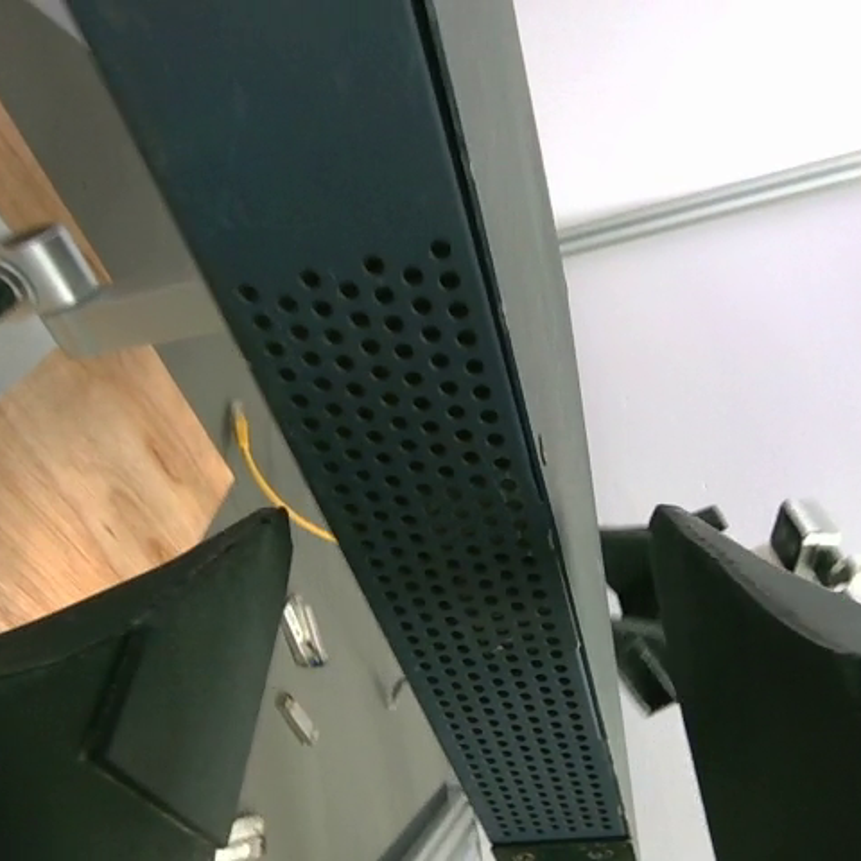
### Moving forward 50 millimeters along where it's aimed, does the hand stay short of the wooden board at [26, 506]? (Y/N)
Y

### Give the lateral move that would center the gripper on the wooden board.
Just about 239 millimeters to the left.

